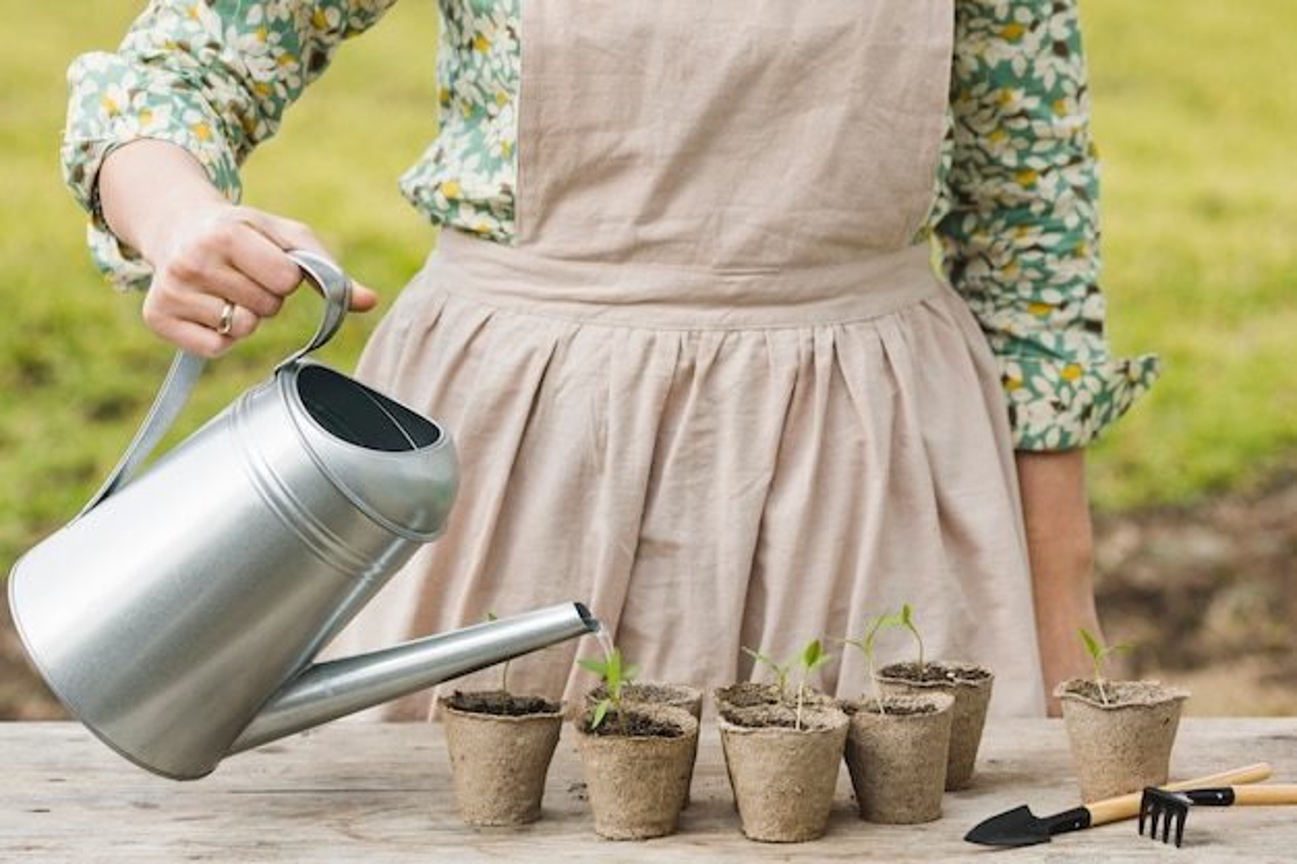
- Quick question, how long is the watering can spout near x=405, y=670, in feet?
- 0.7 ft
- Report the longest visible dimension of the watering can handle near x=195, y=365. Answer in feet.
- 0.7 ft
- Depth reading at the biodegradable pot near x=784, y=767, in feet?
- 5.8 ft
